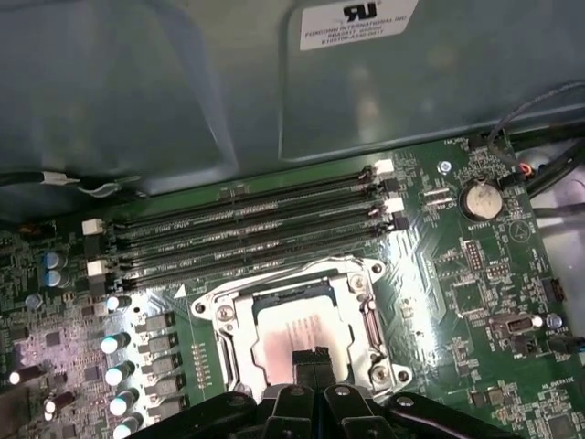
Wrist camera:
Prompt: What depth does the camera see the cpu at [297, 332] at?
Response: Close to 178 mm.

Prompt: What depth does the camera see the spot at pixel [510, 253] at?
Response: Close to 198 mm.

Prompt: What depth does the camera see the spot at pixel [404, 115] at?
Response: Close to 165 mm.

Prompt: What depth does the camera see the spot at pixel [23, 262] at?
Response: Close to 186 mm.

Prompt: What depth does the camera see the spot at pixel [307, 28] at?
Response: Close to 91 mm.

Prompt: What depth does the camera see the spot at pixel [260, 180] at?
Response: Close to 197 mm.

